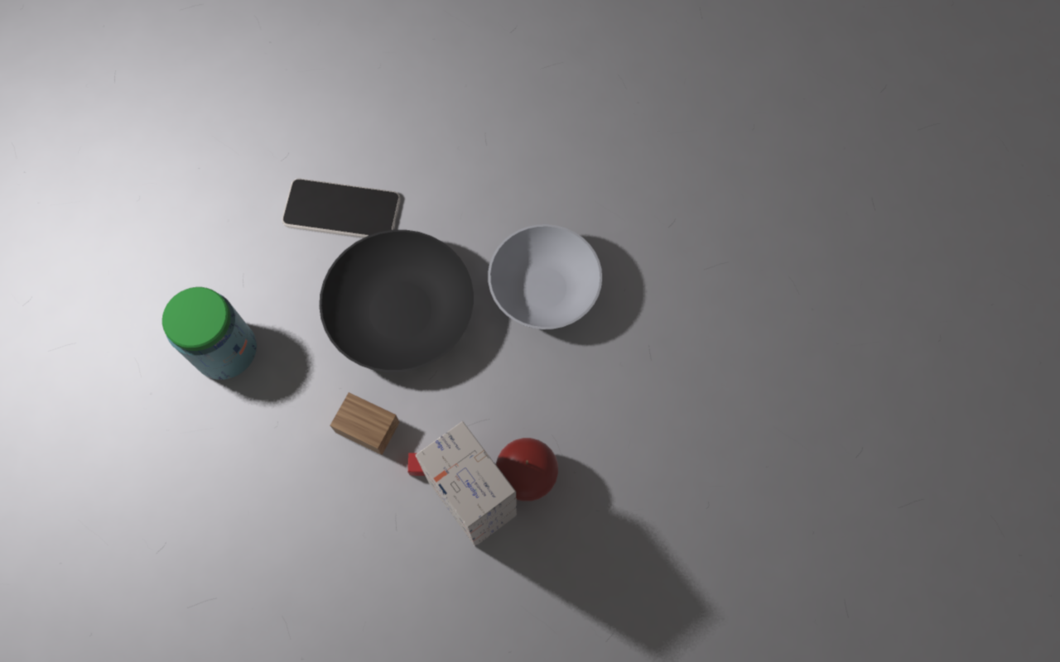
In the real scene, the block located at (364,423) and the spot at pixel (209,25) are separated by 65.8 centimeters, point to point.
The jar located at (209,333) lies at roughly 106.3 centimeters from the camera.
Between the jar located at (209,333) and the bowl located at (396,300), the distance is 24.2 centimeters.
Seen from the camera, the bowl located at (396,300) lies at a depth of 120.3 centimeters.
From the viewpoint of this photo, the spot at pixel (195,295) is 107.8 centimeters away.
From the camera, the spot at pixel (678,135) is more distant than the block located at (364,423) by 18.3 centimeters.
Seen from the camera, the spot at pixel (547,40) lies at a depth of 134.9 centimeters.
